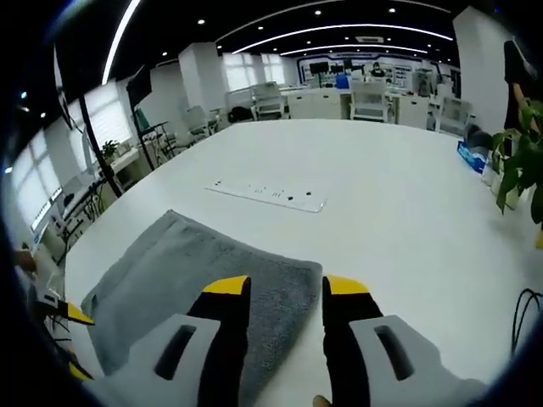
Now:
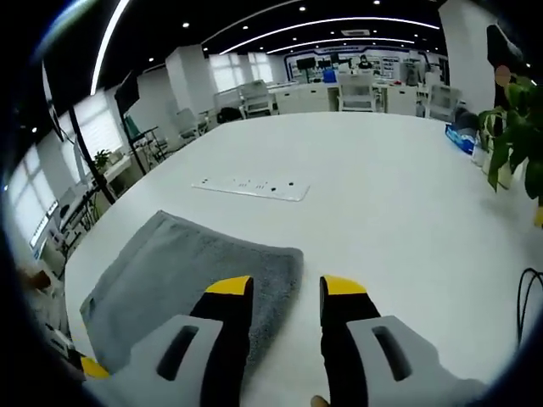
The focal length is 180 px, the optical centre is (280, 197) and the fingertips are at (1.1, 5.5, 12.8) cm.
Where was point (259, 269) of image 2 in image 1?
[277, 280]
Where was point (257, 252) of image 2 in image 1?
[276, 263]
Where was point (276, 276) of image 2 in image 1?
[294, 289]
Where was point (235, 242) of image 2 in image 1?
[253, 252]
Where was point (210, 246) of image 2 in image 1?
[227, 254]
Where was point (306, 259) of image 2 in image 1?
[323, 272]
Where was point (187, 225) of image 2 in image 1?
[200, 228]
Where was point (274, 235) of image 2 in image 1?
[292, 246]
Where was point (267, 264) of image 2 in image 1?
[286, 276]
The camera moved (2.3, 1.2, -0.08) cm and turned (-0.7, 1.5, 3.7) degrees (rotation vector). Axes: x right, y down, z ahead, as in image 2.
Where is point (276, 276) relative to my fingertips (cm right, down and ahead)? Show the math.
Same point in image 1: (294, 289)
Lens distortion: too large to triangulate
Depth ≈ 18.5 cm
Right of the camera ≈ -0.5 cm
Down from the camera ≈ 8.8 cm
Offset = (right, down, depth) - fingertips = (-0.5, 8.8, 18.5) - (1.1, 5.5, 12.8) = (-1.6, 3.3, 5.7) cm
Between the fingers? no
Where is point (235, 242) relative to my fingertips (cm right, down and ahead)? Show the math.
Same point in image 1: (253, 252)
Lens distortion: too large to triangulate
Depth ≈ 23.5 cm
Right of the camera ≈ -6.2 cm
Down from the camera ≈ 6.2 cm
Offset = (right, down, depth) - fingertips = (-6.2, 6.2, 23.5) - (1.1, 5.5, 12.8) = (-7.3, 0.7, 10.7) cm
Between the fingers? no
